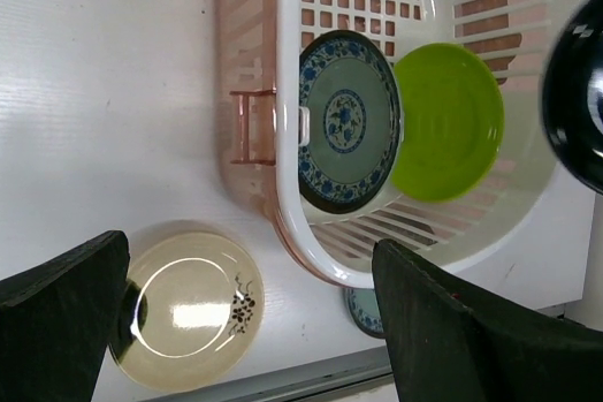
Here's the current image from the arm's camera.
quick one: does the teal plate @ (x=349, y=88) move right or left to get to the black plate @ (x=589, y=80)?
Right.
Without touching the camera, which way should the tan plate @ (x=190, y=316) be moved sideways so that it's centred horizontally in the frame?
Right.
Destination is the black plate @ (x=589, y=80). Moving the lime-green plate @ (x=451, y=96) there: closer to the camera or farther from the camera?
Closer.
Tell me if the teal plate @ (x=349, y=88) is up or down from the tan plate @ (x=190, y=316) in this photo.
Up.
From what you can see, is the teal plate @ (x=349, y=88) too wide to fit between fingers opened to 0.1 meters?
No.
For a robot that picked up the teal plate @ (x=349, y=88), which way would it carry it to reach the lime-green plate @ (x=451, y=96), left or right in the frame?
Right.
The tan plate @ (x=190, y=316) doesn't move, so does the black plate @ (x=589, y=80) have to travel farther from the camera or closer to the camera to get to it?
Farther.
